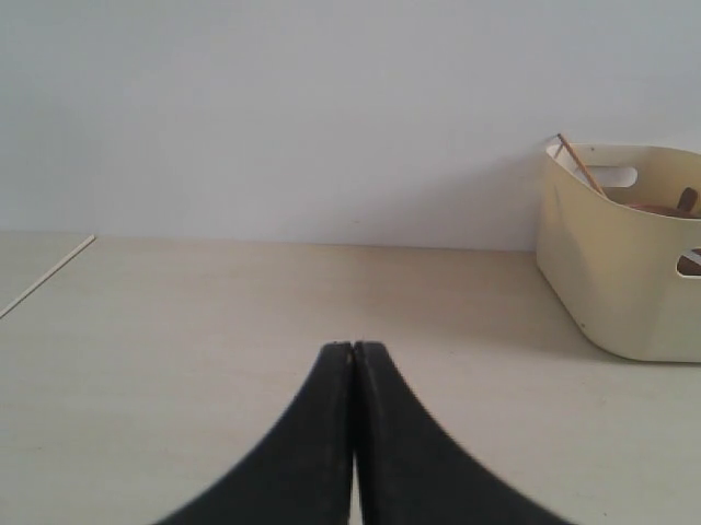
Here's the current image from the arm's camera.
Point to the cream bin.
=> column 630, row 257
